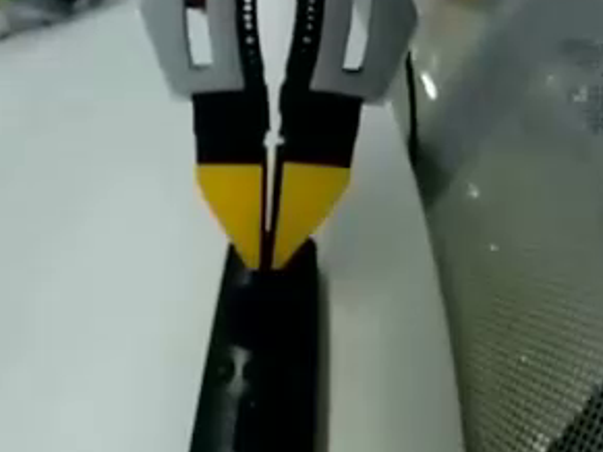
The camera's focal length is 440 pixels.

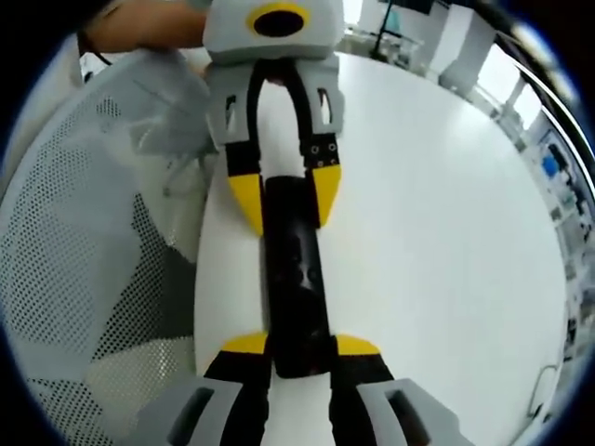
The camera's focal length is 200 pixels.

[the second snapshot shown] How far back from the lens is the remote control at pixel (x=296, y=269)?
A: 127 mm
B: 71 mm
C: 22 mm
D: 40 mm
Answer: A
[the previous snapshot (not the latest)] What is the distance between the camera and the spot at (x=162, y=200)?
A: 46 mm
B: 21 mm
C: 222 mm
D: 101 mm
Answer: C
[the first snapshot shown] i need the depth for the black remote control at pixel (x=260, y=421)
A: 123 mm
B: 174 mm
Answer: A
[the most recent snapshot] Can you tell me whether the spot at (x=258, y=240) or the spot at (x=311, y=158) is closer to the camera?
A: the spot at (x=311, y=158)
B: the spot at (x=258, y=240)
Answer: A
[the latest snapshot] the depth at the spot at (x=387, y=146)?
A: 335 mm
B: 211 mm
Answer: B
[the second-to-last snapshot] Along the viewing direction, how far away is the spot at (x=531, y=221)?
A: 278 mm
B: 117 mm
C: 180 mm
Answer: C
